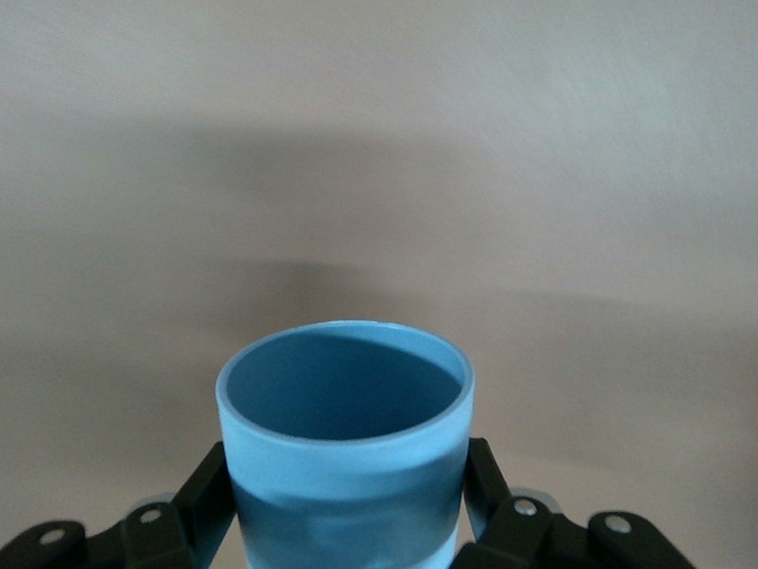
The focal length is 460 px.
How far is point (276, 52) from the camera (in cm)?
23.4
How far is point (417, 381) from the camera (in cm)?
16.3
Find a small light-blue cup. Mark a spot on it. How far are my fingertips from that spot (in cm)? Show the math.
Where the fingertips would meet: at (351, 453), depth ~ 16.4 cm
Small light-blue cup: at (346, 414), depth ~ 17.3 cm
Forward = object depth - fingertip depth = 17.3 - 16.4 = 0.9 cm
Right of the fingertips ~ -0.3 cm
Down from the fingertips ~ -1.1 cm
Straight-line distance = sqrt(forward**2 + right**2 + down**2) = sqrt(0.9**2 + (-0.3)**2 + (-1.1)**2) = 1.5 cm
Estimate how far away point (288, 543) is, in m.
0.117
